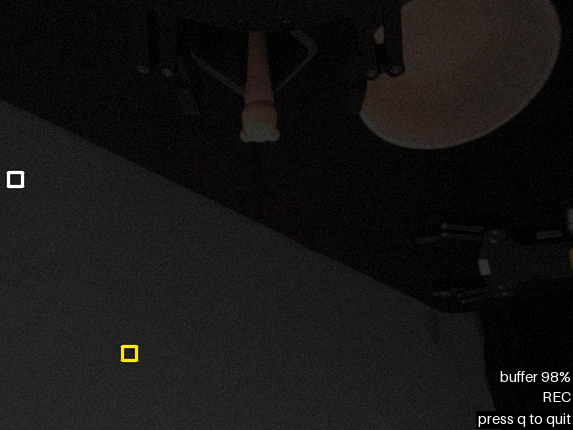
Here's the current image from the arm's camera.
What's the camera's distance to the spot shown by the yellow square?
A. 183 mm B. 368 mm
B
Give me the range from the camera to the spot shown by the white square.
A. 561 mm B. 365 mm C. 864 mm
B
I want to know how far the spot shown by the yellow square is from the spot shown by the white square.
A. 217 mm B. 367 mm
A
